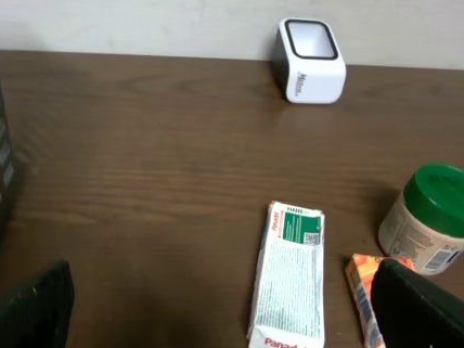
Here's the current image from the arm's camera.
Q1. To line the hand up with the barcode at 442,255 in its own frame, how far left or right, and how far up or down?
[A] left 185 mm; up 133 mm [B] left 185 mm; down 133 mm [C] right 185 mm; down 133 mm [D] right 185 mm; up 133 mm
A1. C

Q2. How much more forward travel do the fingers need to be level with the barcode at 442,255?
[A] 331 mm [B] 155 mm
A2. B

